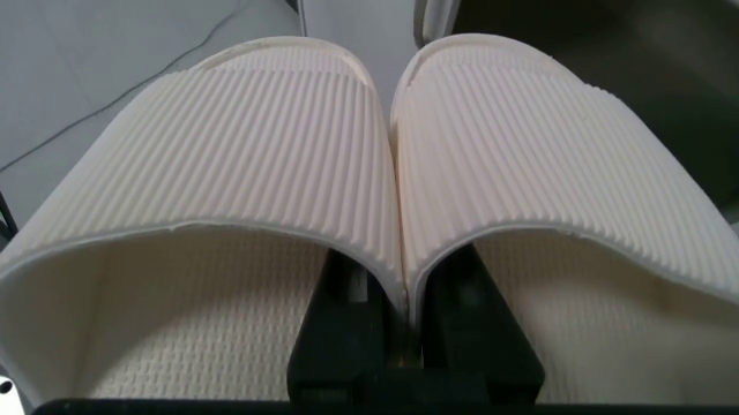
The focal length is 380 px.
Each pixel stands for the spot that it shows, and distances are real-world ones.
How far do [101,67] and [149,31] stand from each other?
0.706 feet

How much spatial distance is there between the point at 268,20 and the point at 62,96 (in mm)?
739

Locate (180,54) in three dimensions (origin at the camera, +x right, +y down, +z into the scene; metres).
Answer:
(-0.655, -0.534, 1.331)

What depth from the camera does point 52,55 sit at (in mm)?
1286

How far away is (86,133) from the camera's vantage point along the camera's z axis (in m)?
1.202

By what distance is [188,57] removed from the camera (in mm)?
1320

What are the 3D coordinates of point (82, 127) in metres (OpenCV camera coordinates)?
(-0.913, -0.250, 1.209)

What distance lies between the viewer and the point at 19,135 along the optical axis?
1.188 m

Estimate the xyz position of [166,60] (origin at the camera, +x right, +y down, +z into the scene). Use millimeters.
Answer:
(-699, -510, 1321)

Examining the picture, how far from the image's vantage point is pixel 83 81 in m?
1.269

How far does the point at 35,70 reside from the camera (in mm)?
1262

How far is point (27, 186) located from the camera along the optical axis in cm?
113.8

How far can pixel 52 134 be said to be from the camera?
1198 mm

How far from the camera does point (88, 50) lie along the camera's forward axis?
1.313 m
